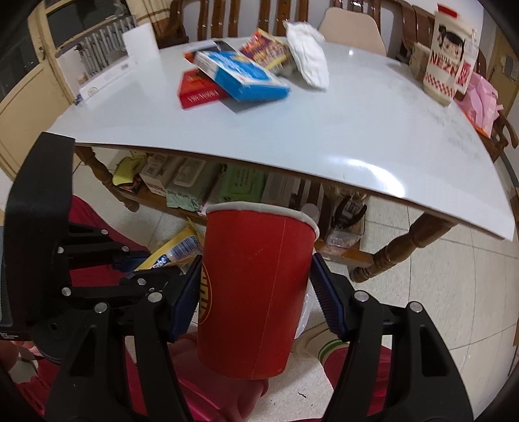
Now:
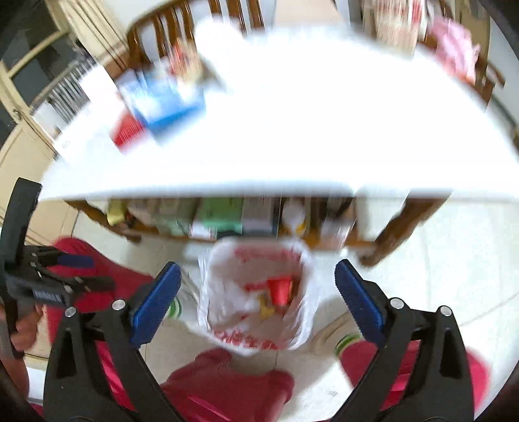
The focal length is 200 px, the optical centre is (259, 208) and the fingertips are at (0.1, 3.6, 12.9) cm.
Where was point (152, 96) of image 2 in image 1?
[241, 68]
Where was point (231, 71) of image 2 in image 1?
[321, 74]
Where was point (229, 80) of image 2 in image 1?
[319, 81]
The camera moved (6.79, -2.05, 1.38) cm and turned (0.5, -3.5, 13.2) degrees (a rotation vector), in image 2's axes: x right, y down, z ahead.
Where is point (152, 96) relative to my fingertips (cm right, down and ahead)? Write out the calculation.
Match in image 1: (241, 68)
Lens distortion: too large to triangulate
Depth ≈ 15.9 cm
Right of the camera ≈ -10.9 cm
Down from the camera ≈ -11.4 cm
Offset = (right, down, depth) − fingertips = (-10.9, -11.4, 15.9) − (0.1, 3.6, 12.9) = (-11.0, -15.0, 3.0) cm
Between the fingers? no
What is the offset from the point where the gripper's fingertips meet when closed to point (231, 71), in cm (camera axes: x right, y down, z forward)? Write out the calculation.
Match in image 1: (321, 74)
Lens distortion: too large to triangulate
Depth ≈ 16.7 cm
Right of the camera ≈ -2.9 cm
Down from the camera ≈ -14.0 cm
Offset = (right, down, depth) − fingertips = (-2.9, -14.0, 16.7) − (0.1, 3.6, 12.9) = (-3.0, -17.6, 3.8) cm
Between the fingers? no
